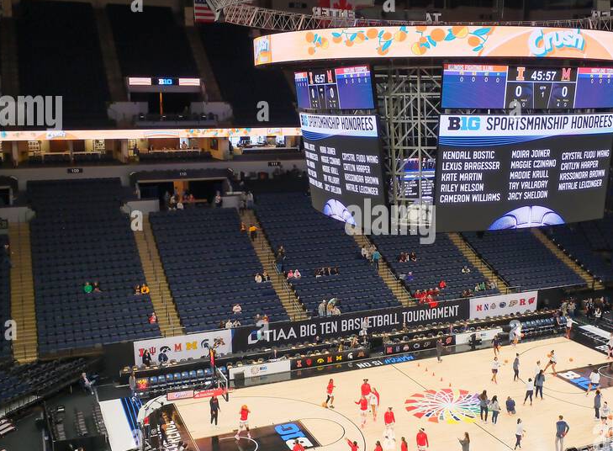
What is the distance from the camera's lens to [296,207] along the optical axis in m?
39.2

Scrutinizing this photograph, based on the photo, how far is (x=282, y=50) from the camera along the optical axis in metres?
17.8

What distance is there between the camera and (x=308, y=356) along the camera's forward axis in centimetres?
2936

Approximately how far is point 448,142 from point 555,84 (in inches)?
111

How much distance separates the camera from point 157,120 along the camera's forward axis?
38.6 metres

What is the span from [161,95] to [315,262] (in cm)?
1421

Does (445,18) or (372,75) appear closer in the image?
(372,75)

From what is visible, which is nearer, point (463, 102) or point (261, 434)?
point (463, 102)

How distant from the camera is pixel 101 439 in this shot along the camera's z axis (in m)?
22.5

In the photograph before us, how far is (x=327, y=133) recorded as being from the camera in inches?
703

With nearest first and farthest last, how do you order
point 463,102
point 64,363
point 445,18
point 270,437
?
point 463,102, point 270,437, point 64,363, point 445,18

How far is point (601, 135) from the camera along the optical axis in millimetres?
16766

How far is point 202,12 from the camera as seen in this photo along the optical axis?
43031 mm

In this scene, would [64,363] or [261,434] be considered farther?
[64,363]

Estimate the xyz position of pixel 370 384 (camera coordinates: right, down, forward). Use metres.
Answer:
(2.36, 5.87, 27.07)

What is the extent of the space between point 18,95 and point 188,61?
30.3ft

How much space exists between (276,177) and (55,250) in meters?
12.8

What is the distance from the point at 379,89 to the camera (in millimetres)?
16080

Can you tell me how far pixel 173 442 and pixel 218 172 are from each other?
19774 millimetres

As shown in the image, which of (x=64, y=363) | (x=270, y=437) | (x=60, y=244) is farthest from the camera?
(x=60, y=244)

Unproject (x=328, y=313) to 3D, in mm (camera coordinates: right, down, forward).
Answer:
(953, 3760, 31718)

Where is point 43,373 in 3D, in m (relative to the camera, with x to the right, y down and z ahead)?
(-9.04, 5.14, 26.71)

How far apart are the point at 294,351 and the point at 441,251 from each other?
11157 mm
